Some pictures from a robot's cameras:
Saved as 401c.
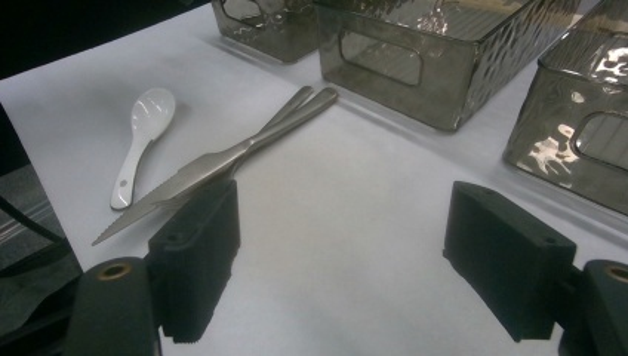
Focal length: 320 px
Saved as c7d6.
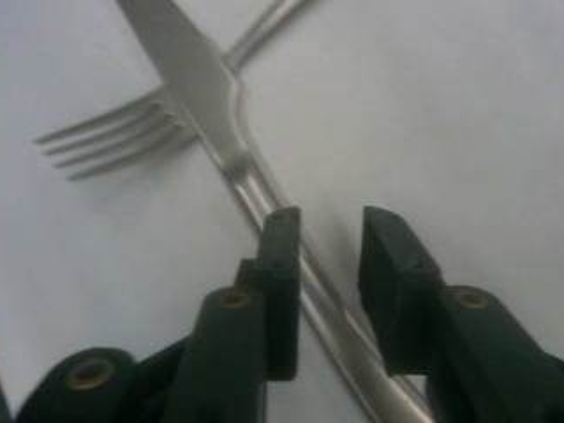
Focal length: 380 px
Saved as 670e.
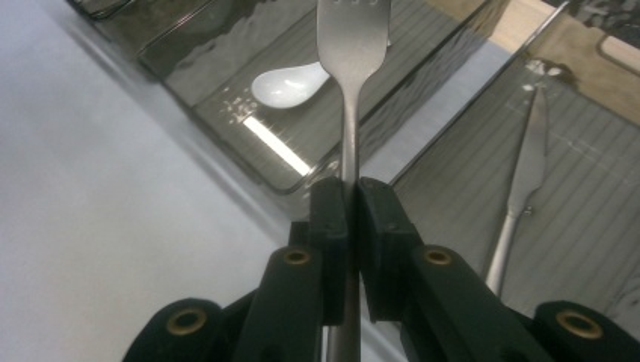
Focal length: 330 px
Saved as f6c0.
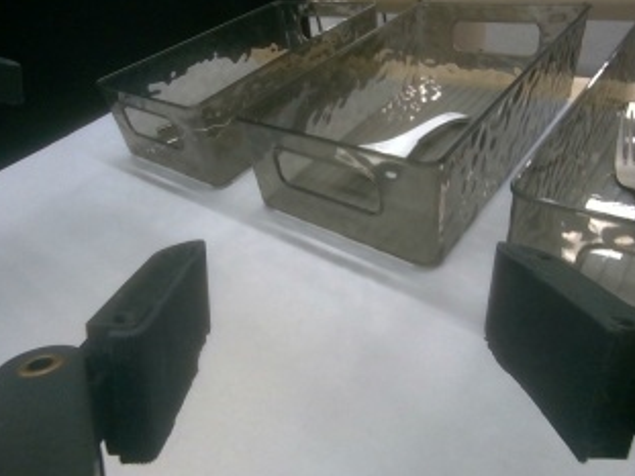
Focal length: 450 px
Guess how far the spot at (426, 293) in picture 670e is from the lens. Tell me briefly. Somewhere near 0.060 meters.
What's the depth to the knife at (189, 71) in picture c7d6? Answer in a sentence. Its depth is about 0.140 meters.
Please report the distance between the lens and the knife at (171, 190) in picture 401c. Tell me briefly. Around 0.225 meters.
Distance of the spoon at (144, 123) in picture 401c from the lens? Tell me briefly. Roughly 0.303 meters from the viewpoint.
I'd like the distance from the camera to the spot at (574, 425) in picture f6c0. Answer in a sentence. The depth is 0.073 meters.
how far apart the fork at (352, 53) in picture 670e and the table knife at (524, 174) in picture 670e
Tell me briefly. 0.215 meters
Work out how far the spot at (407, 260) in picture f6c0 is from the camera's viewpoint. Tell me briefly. Approximately 0.278 meters.
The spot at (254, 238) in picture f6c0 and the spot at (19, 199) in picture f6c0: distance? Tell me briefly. Looks like 0.265 meters.
